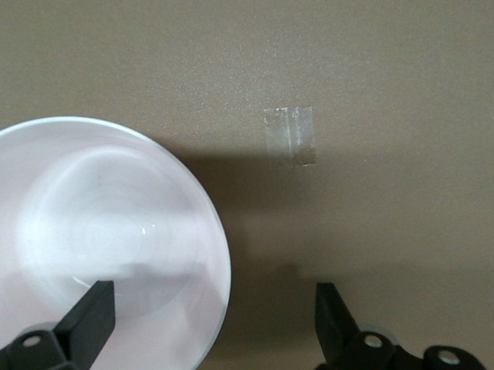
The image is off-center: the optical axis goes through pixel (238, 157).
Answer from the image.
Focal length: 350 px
Position of the small pale scrap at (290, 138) w.r.t. the fingertips, camera axes x right, y down, z forward, in centimeters.
[3.6, -7.2, 0.7]
